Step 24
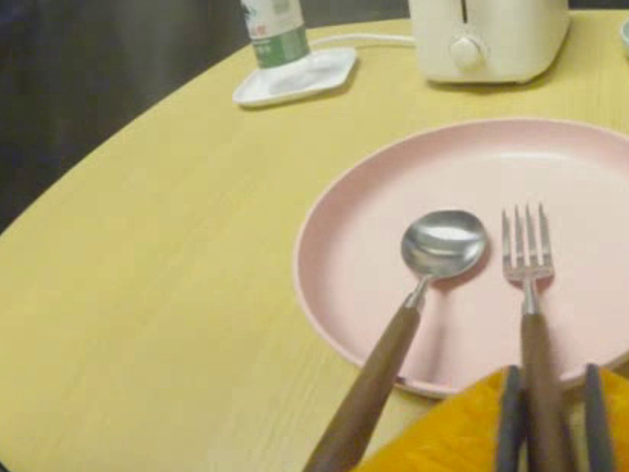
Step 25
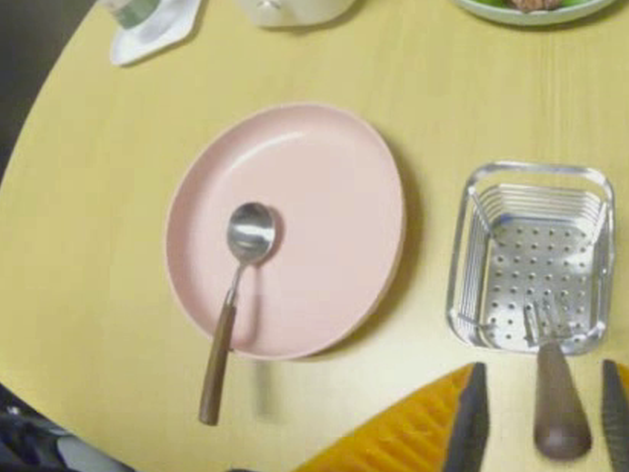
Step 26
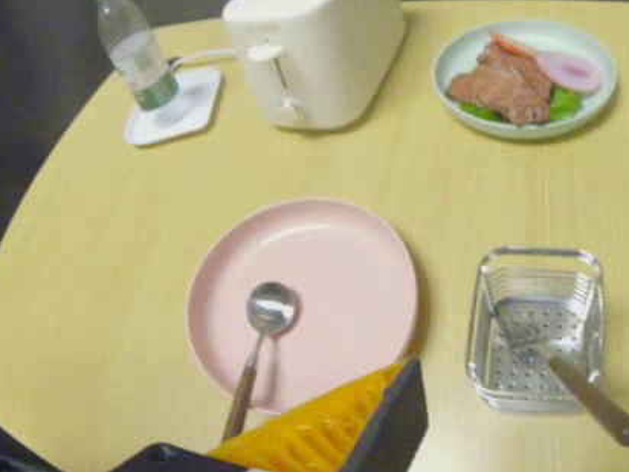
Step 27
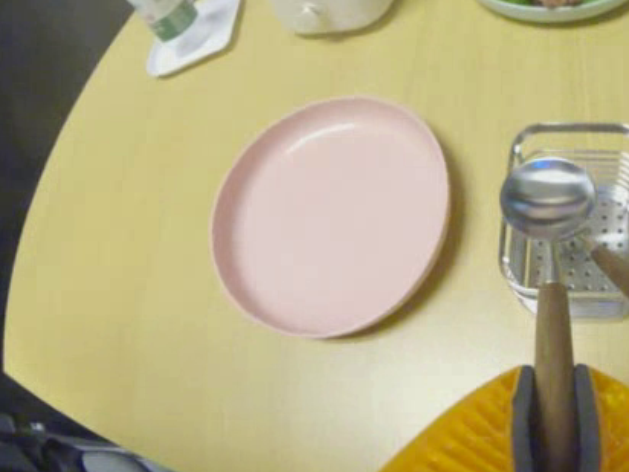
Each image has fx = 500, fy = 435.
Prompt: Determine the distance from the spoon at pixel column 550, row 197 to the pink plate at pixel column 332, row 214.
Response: 21.7 cm

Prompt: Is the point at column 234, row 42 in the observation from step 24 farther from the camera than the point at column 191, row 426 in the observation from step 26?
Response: Yes

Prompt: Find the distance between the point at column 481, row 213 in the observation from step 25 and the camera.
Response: 27.0 cm

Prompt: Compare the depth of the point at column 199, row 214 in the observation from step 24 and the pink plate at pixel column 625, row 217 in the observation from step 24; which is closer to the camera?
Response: The pink plate at pixel column 625, row 217 in the observation from step 24

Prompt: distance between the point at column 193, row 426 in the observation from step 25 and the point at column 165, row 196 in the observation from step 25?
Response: 23.3 cm

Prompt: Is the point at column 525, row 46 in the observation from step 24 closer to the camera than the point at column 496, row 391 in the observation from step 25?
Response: No

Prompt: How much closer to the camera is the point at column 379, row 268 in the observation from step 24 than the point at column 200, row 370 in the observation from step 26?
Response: 16.3 cm

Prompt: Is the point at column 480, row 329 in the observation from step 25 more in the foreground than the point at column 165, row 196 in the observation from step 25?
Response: Yes

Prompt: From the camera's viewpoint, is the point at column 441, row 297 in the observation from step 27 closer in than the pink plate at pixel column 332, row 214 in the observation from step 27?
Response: Yes

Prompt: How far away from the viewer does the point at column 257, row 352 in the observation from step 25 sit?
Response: 35.7 cm

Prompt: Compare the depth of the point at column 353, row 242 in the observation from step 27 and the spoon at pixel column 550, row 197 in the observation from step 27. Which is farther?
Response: The point at column 353, row 242 in the observation from step 27

